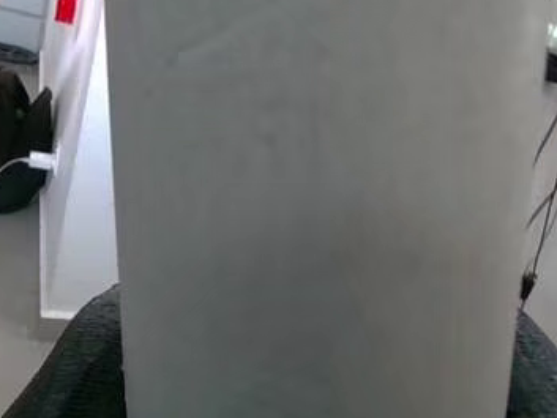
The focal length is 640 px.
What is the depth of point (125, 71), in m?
0.056
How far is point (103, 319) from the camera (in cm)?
7.6
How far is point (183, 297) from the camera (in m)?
0.055
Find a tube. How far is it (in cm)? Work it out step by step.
Position in the image: (310, 229)
Endpoints: (117, 228), (521, 228)
Apparent size = 521 - 117 = 404 px
True size ≈ 3.6 cm
Distance from the camera = focal length · true size / apparent size = 640 · 3.6 / 404 = 5.7 cm
